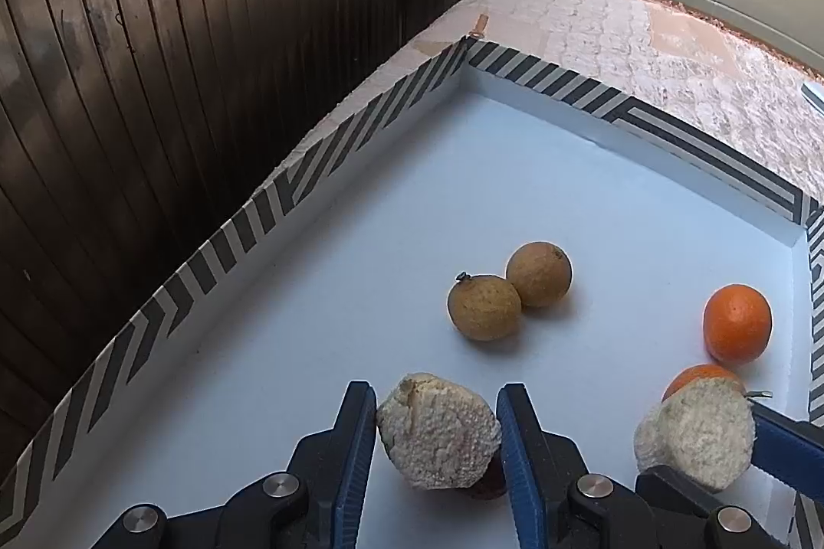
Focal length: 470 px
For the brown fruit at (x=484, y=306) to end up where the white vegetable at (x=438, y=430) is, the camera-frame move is 15 mm left, 28 mm down and 43 mm back.
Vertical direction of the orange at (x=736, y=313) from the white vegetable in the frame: up
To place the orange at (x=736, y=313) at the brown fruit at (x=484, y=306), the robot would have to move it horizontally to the left in the image.
